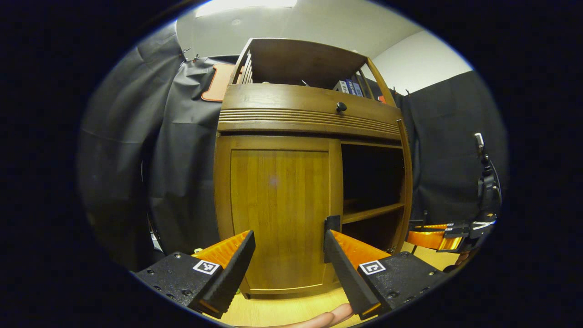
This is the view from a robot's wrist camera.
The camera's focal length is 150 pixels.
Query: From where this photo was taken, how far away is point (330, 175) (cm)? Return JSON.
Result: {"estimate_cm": 29.0}
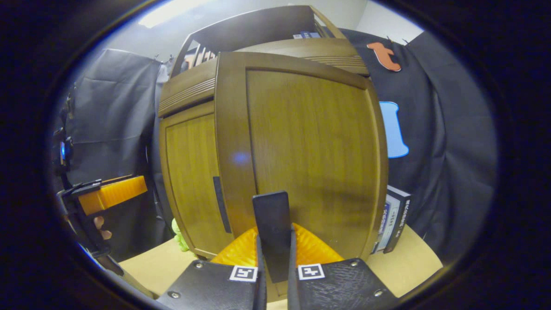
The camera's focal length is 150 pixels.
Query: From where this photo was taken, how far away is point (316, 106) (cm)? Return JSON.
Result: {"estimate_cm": 19.7}
